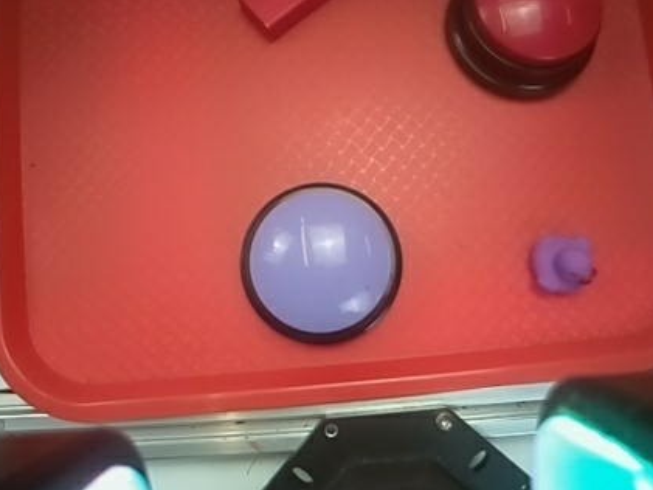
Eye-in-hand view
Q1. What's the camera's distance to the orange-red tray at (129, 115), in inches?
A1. 12.2 in

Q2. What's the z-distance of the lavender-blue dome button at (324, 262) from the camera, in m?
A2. 0.263 m

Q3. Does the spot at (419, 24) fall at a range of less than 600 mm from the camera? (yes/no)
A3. Yes

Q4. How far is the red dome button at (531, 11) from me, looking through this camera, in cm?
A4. 27.1 cm

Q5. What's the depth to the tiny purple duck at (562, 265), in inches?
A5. 10.9 in

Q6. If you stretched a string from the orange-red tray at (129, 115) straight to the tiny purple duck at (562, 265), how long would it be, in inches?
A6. 10.4 in

